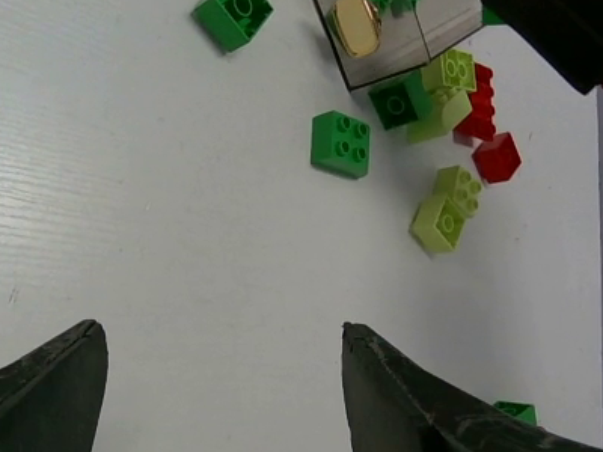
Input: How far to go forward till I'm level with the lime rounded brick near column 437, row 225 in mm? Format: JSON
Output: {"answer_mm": 227}
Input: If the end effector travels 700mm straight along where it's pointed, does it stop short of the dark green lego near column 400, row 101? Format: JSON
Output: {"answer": false}
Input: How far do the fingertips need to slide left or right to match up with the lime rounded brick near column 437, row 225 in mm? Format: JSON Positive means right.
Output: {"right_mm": 150}
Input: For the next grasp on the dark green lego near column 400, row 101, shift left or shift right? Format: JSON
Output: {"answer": "right"}
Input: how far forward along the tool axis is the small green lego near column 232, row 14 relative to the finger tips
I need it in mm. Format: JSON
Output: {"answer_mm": 238}
